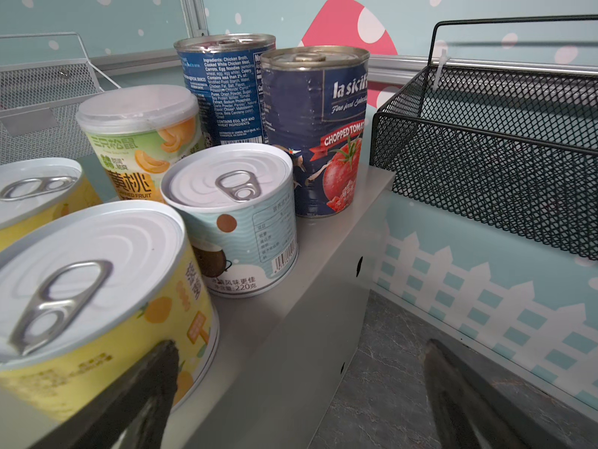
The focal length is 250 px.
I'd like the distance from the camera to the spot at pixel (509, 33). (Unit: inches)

11.3

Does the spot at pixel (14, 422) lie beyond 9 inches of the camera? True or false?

False

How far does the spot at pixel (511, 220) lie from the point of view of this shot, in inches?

8.7

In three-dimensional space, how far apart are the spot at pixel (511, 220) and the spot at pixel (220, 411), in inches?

10.2

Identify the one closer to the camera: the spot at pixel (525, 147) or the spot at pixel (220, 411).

spot at pixel (220, 411)

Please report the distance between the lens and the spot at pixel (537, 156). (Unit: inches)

7.1

